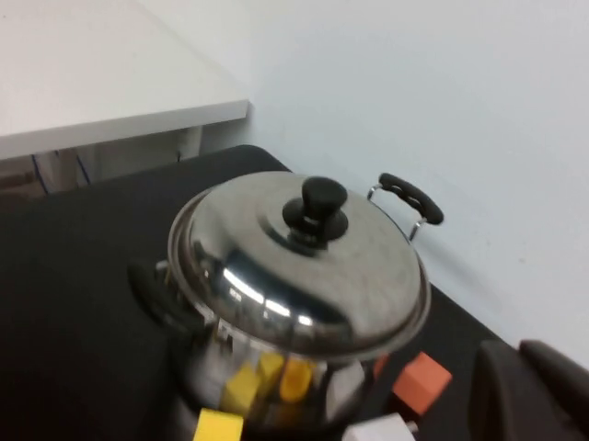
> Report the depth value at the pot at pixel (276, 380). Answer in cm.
42.7 cm.
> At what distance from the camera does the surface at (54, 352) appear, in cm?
49.3 cm.
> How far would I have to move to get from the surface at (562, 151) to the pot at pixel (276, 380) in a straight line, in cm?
36.3 cm.
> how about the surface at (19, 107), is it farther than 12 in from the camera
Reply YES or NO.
YES.
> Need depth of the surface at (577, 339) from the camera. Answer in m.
0.598 m.
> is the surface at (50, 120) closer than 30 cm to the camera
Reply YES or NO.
NO.
